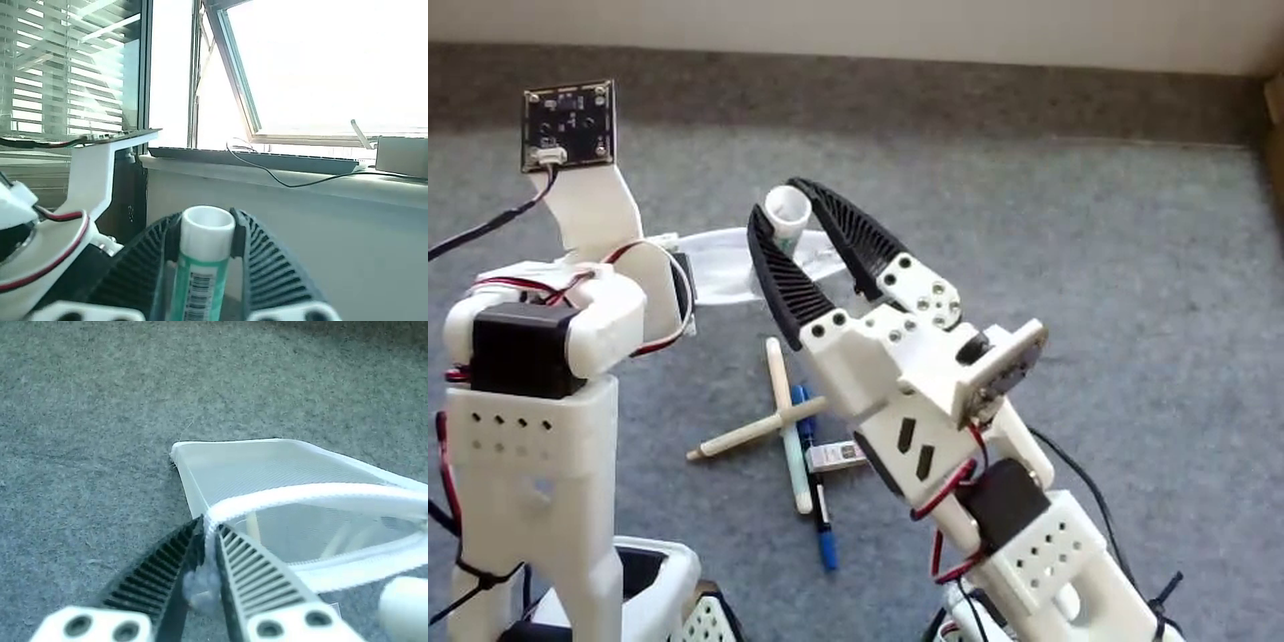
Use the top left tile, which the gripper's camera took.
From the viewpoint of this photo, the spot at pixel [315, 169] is 46.1 cm away.
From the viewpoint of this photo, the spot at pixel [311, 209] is 49.5 cm away.
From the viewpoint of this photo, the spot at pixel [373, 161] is 45.0 cm away.
